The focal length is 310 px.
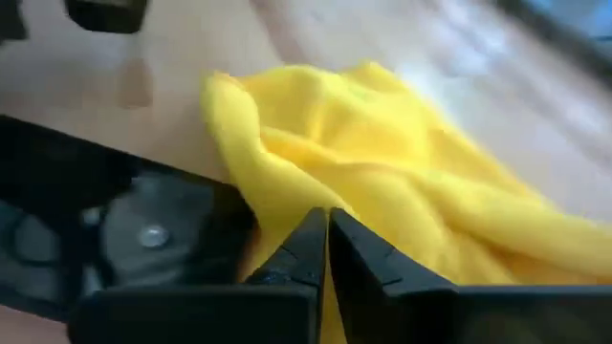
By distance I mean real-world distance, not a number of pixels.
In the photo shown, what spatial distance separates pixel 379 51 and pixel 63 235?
0.265 meters

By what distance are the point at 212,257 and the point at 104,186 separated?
0.063 m

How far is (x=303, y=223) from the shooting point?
0.092m

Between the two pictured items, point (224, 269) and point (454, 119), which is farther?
point (454, 119)

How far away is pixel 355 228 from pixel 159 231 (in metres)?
0.096

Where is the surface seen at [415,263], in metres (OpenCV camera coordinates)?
(0.024, 0.020, 0.068)

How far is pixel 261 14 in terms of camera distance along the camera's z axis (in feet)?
0.902

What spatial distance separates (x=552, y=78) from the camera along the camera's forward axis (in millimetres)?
327

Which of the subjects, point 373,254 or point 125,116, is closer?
point 373,254

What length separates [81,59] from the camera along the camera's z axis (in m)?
0.195

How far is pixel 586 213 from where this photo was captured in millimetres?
212

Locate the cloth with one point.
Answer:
[316,196]

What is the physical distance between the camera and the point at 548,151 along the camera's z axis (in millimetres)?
246

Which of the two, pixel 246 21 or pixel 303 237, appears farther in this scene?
pixel 246 21

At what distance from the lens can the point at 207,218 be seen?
149 millimetres

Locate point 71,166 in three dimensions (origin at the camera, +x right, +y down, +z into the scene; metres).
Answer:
(-0.113, -0.003, 0.149)

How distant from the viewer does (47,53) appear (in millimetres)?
192

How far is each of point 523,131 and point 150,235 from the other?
0.924 ft
